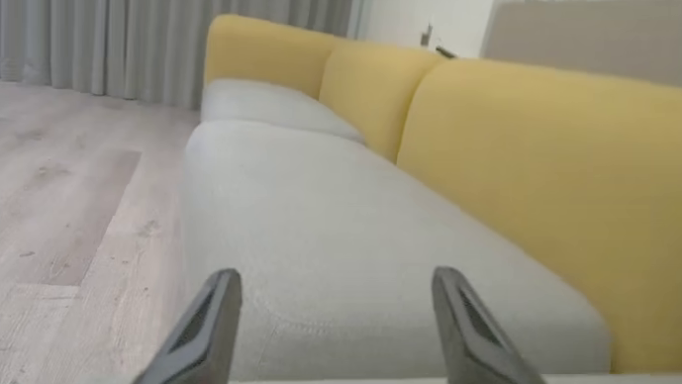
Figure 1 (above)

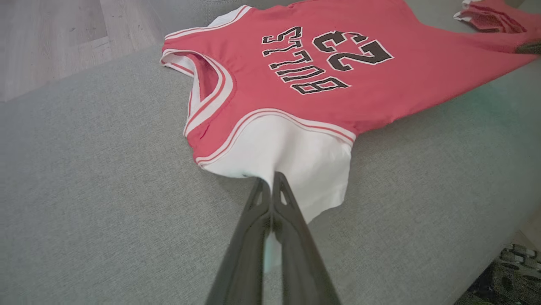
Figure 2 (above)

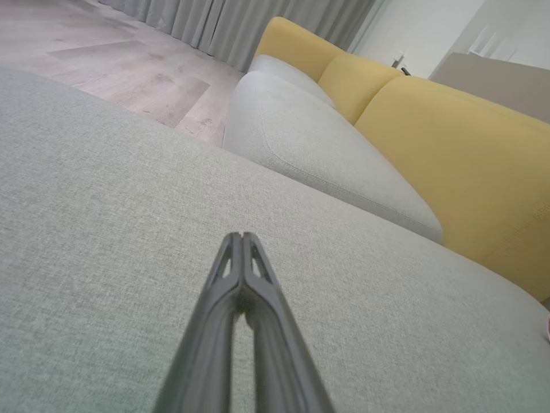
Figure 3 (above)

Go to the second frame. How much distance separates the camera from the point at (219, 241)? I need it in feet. about 0.6 ft
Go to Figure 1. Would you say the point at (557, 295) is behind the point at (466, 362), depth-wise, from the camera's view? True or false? true
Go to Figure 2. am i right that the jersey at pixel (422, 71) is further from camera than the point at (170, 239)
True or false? true
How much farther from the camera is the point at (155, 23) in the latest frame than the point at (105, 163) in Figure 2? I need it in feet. 9.3 ft
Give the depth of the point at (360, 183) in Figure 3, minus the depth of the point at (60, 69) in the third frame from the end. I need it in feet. -8.3 ft
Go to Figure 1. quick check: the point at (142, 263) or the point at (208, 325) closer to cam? the point at (208, 325)
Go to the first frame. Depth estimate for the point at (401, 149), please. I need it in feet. about 5.3 ft
